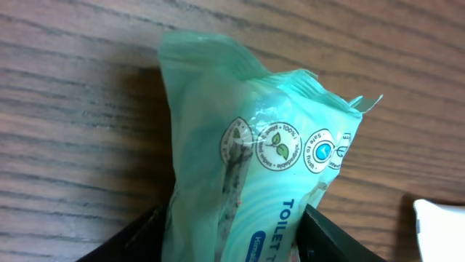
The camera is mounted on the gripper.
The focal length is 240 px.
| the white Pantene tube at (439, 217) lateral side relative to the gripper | right |
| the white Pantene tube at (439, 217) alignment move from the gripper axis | right by 12.5 centimeters; down by 3.5 centimeters |
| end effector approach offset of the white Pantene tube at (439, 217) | 3.4 centimeters |
